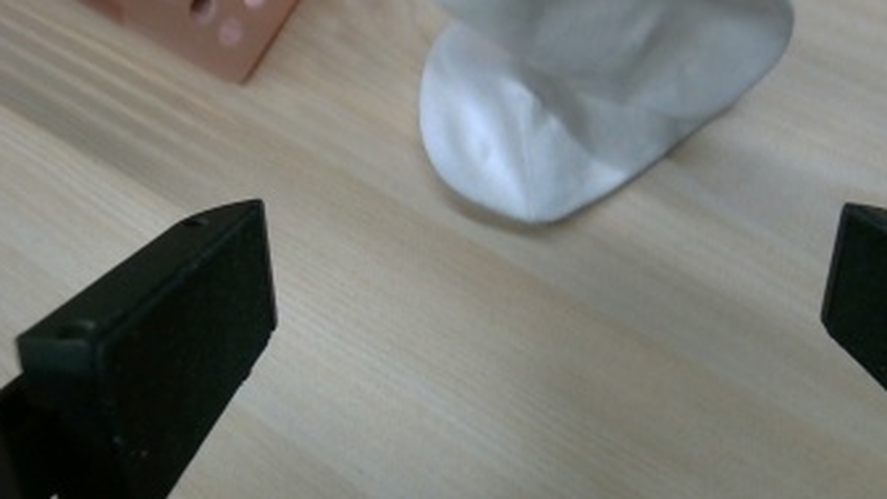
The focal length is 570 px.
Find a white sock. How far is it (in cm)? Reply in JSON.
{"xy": [570, 114], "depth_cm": 17.4}
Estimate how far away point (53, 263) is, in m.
0.200
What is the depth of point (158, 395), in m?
0.062
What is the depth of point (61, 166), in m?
0.208
